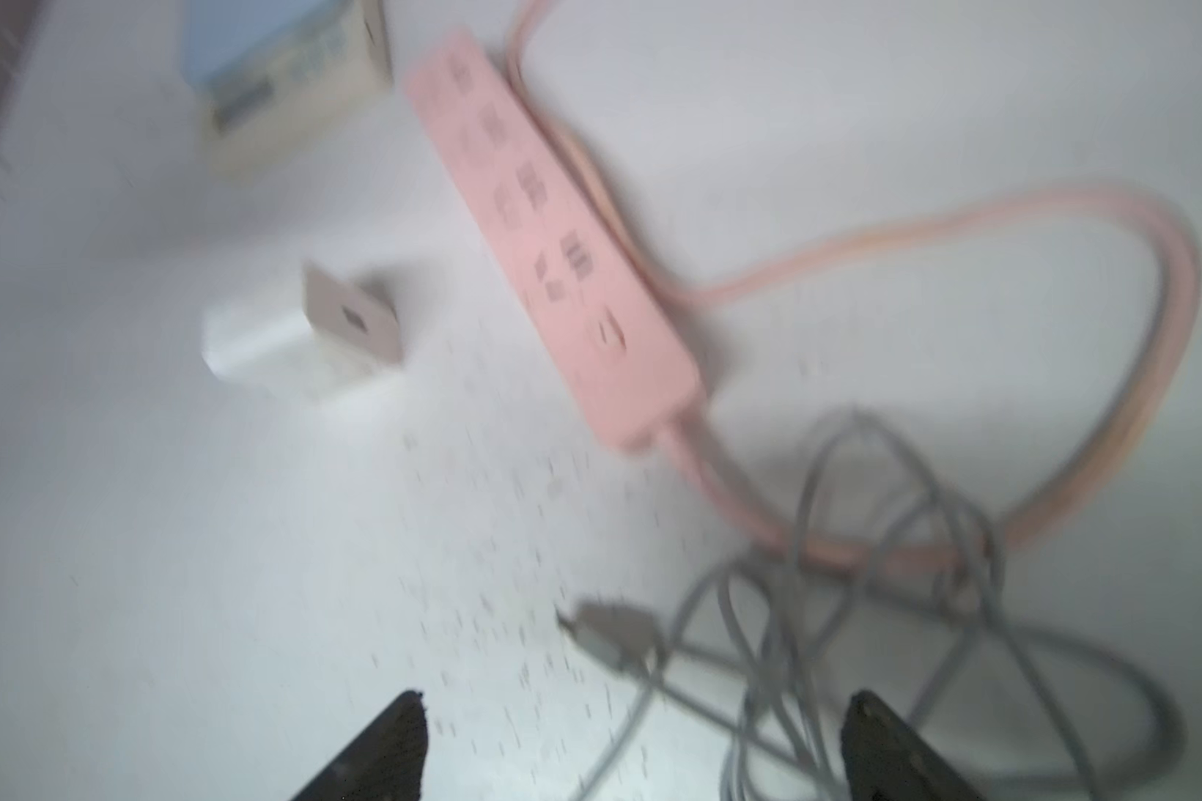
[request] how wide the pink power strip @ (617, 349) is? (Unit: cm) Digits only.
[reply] 4
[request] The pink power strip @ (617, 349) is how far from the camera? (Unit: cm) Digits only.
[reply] 19
